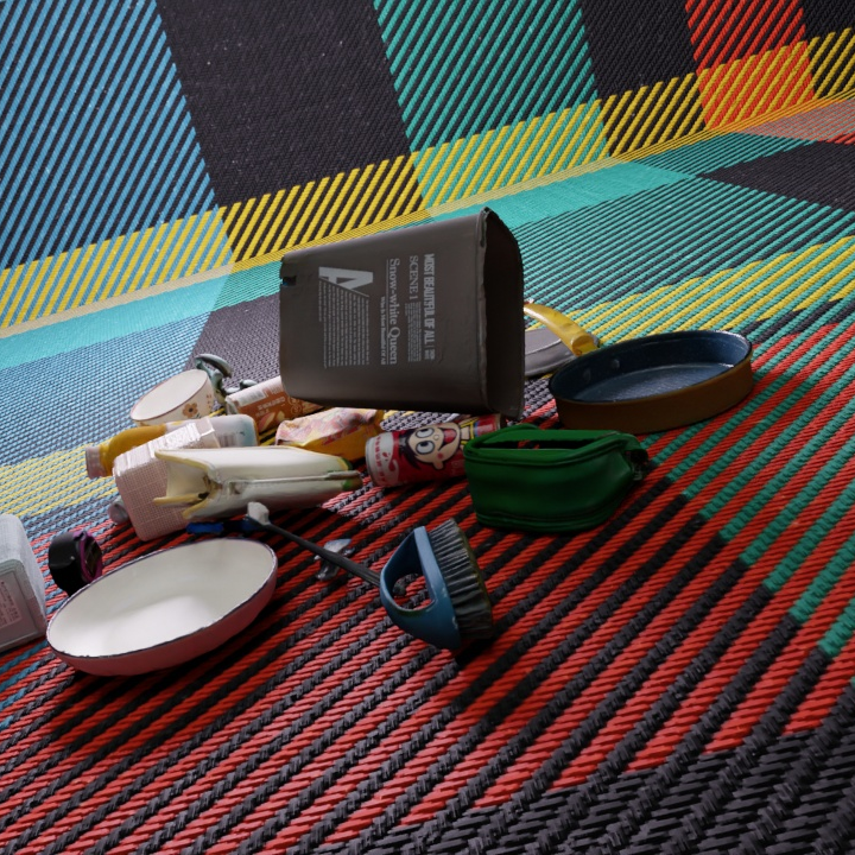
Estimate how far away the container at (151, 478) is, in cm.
112.6
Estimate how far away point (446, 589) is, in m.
0.748
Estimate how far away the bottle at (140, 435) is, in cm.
120.3
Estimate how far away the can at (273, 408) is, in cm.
137.1
